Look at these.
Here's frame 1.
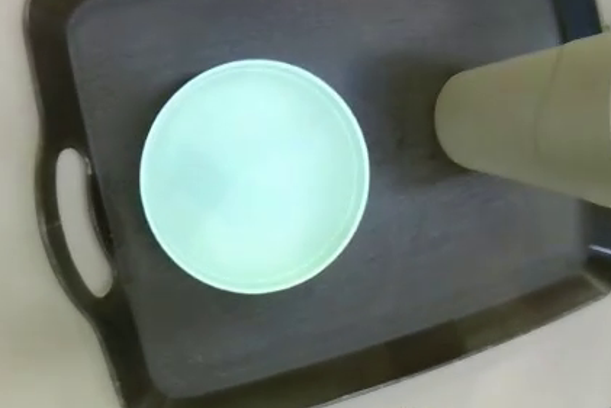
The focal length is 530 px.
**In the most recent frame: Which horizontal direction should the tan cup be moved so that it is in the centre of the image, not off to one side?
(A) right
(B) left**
(B)

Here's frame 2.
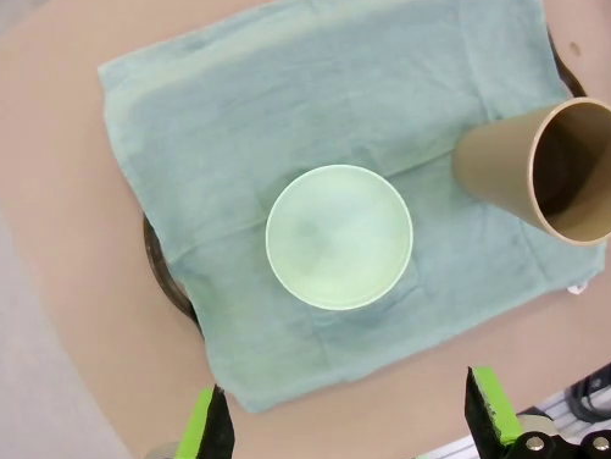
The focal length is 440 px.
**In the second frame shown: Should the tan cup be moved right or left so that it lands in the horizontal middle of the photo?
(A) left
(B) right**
(A)

